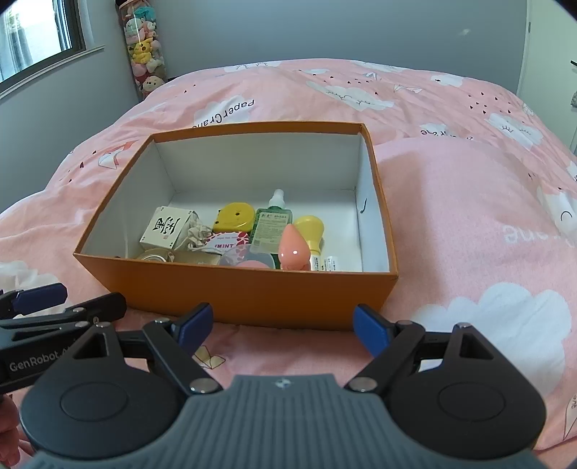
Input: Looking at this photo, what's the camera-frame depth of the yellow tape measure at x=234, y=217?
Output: About 13.5 inches.
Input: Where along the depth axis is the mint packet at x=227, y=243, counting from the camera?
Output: About 12.5 inches.
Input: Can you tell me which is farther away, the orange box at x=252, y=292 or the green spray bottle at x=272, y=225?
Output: The green spray bottle.
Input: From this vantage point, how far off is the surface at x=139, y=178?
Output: About 12.4 inches.
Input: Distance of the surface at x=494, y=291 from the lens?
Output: About 6.1 inches.
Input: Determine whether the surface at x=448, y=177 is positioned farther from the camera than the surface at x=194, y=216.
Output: No.
